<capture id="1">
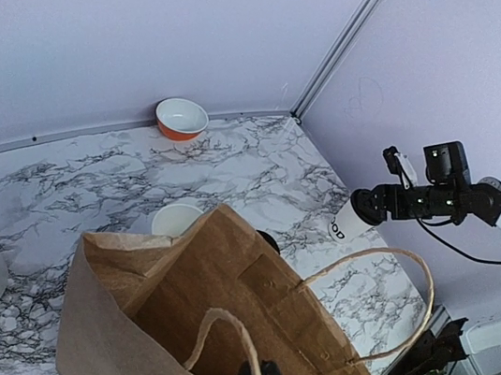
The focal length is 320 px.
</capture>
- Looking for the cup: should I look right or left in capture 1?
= right
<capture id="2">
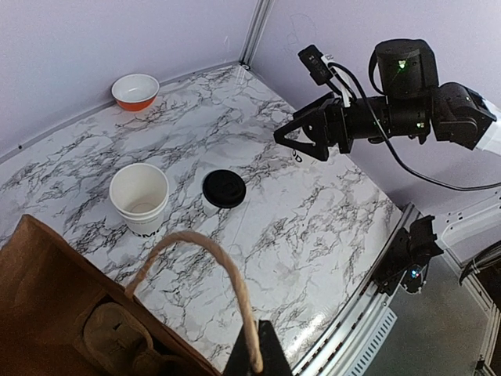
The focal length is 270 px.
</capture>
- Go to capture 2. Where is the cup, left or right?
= left
